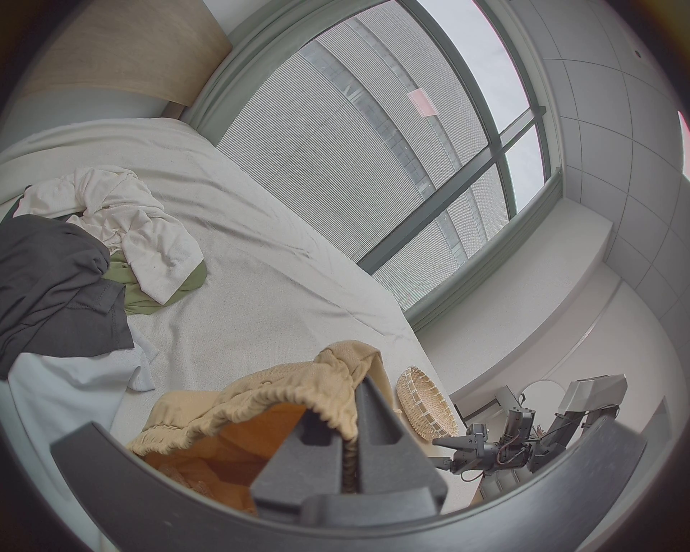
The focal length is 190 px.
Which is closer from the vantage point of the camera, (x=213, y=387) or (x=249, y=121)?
(x=213, y=387)

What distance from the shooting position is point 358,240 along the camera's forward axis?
1.435 m

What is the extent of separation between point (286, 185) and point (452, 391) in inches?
87.31

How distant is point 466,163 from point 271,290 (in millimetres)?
1752

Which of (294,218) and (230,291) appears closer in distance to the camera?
(230,291)

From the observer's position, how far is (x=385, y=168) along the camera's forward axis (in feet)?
3.802

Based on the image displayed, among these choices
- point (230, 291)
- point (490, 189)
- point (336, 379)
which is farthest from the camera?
point (490, 189)

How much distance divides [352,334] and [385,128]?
48.86 inches

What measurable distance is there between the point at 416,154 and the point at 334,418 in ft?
4.968

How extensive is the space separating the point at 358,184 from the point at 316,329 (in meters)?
1.065

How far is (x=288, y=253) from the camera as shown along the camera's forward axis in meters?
0.609

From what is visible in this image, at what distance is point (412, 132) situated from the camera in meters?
1.038

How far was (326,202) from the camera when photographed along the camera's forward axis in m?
1.201

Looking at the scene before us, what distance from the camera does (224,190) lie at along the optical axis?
1.766 feet

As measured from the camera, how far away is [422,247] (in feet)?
4.847

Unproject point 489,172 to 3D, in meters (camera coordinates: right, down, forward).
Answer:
(1.258, -0.894, 1.218)

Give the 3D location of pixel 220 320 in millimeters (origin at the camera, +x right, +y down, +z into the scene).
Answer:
(-203, 73, 266)

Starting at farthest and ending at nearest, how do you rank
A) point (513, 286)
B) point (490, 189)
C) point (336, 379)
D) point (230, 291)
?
point (513, 286) → point (490, 189) → point (230, 291) → point (336, 379)

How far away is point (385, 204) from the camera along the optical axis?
1317mm

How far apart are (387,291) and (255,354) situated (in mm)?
1410

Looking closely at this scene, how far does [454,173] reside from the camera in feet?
4.200

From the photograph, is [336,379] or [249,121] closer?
[336,379]

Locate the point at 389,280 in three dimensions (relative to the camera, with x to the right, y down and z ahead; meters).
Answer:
(0.400, 0.043, 1.597)
